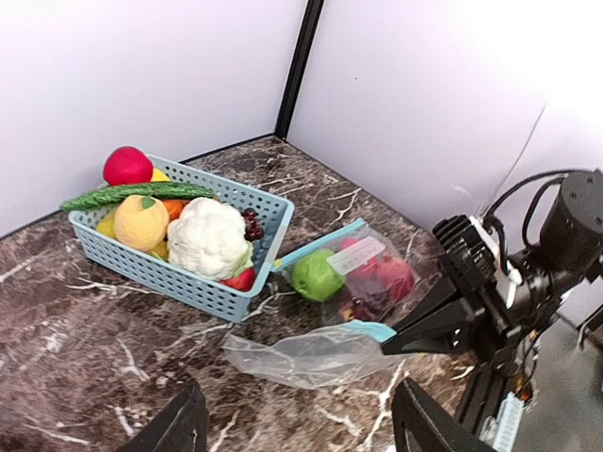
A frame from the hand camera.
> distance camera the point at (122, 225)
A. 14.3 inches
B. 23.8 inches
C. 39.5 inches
A. 14.3 inches
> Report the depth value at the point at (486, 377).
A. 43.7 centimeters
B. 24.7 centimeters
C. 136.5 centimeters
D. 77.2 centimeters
A. 43.7 centimeters
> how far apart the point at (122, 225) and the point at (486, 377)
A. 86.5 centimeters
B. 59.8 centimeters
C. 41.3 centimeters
B. 59.8 centimeters
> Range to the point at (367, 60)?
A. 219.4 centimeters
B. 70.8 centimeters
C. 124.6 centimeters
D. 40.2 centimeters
B. 70.8 centimeters
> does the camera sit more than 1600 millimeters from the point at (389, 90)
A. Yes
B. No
B. No
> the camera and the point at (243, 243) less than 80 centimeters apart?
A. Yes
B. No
A. Yes
